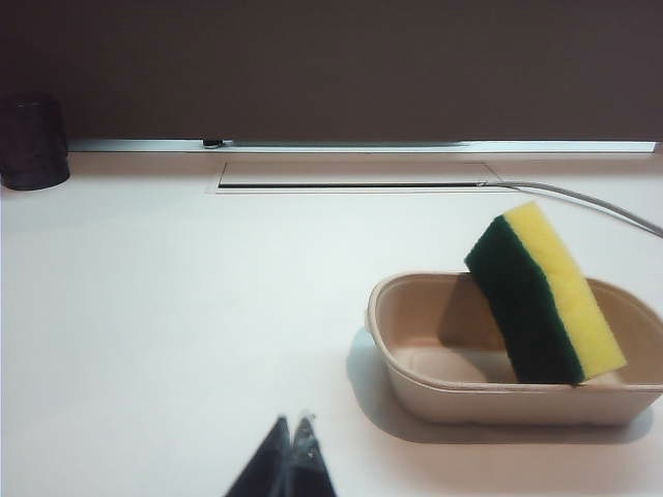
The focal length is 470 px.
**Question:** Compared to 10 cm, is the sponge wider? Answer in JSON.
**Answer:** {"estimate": false}

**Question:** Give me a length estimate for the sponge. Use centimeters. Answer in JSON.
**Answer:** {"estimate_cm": 10.3}

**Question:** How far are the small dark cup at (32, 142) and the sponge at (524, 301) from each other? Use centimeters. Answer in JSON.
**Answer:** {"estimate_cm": 55.9}

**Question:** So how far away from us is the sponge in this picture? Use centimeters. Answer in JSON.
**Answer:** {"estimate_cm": 27.9}

